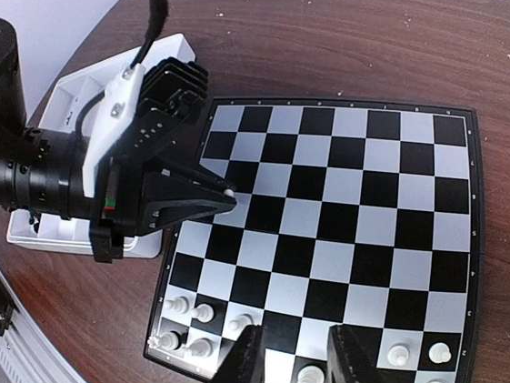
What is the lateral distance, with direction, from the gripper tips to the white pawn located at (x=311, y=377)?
1.3 centimetres right
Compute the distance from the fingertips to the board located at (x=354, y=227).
roughly 15.9 centimetres
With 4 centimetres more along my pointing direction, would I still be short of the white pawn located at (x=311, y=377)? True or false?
true
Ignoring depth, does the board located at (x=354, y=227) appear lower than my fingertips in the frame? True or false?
false
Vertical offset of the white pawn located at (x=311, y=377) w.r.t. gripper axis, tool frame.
12.7 centimetres down
